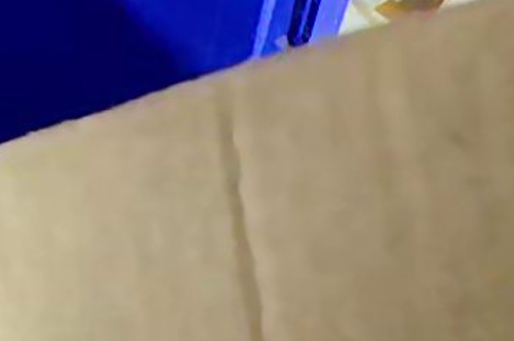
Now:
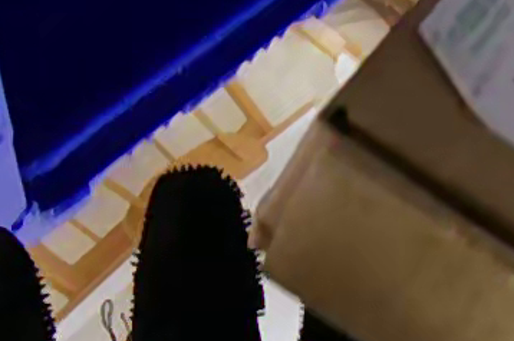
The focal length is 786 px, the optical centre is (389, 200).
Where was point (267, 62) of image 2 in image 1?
hidden
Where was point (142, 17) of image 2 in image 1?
hidden
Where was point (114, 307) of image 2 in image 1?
out of view
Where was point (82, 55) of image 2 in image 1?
out of view
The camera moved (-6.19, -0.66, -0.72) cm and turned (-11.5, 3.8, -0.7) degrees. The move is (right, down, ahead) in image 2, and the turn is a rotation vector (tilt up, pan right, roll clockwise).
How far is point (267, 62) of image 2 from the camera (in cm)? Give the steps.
In image 1: hidden, so can't triangulate
Depth by eye ≈ 85.7 cm
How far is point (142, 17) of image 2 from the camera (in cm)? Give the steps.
In image 1: hidden, so can't triangulate
Depth by eye ≈ 30.4 cm
